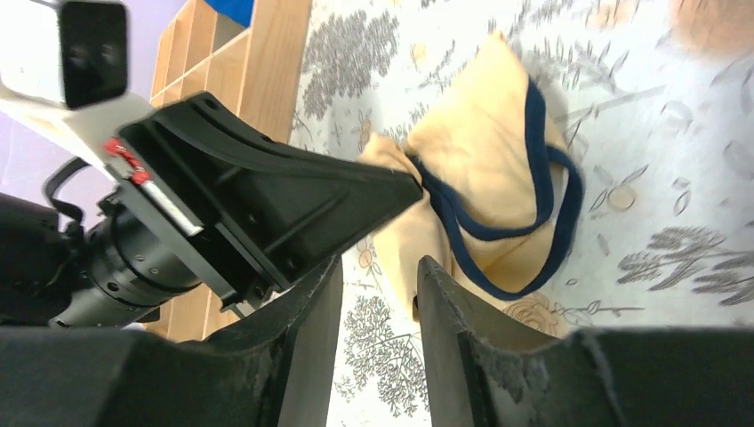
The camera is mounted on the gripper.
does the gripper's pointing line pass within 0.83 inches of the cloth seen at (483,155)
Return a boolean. false
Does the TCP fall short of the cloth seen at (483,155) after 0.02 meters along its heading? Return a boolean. true
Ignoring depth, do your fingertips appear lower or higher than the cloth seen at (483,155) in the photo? lower
